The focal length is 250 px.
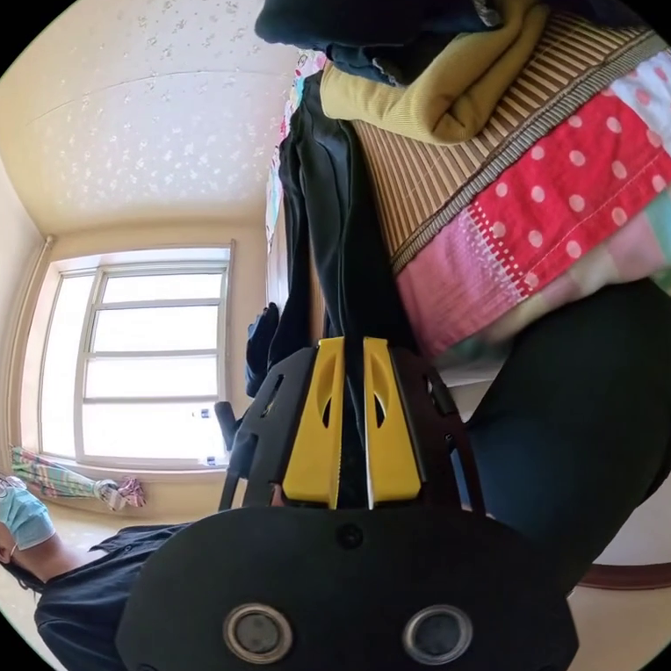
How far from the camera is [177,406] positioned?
1733mm

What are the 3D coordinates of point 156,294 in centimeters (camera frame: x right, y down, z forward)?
(-166.8, -39.5, 195.8)

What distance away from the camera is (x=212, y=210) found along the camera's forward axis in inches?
76.70

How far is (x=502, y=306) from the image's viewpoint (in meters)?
0.127

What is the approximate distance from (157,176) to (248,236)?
1008 mm

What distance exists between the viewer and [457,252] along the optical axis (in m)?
0.141

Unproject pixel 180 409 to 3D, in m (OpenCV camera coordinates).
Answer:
(-1.268, 0.582, 1.733)

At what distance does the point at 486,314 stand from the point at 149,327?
245.1 centimetres

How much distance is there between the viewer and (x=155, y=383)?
173.5cm

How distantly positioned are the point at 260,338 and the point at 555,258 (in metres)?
1.021

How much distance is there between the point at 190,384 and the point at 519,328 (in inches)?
86.27

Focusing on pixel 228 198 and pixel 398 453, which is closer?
pixel 398 453

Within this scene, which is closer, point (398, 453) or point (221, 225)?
point (398, 453)

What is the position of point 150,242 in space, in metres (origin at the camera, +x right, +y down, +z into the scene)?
(-1.709, -0.865, 1.838)

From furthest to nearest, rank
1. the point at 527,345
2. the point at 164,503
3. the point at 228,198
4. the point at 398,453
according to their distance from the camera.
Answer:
the point at 228,198, the point at 164,503, the point at 527,345, the point at 398,453

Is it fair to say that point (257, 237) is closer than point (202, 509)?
No

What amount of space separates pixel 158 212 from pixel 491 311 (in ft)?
8.574

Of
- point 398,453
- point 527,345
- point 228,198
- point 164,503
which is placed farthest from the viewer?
point 228,198

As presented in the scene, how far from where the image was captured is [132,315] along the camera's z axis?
181.8cm

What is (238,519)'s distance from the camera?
1.77 inches

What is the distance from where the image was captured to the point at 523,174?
8.8 centimetres

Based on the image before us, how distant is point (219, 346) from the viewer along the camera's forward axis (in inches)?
76.53

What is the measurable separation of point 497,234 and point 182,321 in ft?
7.757
